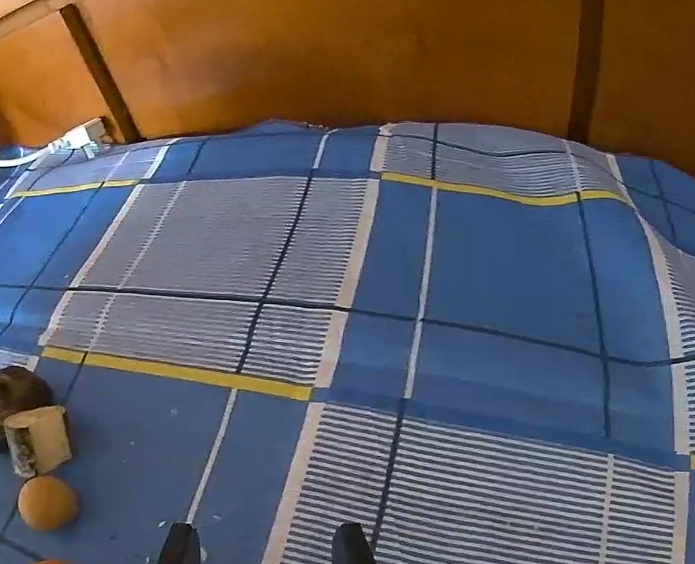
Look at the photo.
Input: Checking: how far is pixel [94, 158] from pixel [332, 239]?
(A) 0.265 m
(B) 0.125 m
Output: (A)
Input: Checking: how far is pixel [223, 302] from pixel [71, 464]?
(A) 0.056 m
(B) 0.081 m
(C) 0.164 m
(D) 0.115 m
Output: (D)
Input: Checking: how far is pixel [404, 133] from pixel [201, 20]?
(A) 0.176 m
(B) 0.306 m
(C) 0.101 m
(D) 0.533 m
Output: (A)
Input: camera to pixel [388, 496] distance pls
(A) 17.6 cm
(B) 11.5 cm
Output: (A)
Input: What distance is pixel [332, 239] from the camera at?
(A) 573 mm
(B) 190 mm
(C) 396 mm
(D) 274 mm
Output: (D)
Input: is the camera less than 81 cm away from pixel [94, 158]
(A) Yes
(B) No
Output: (A)
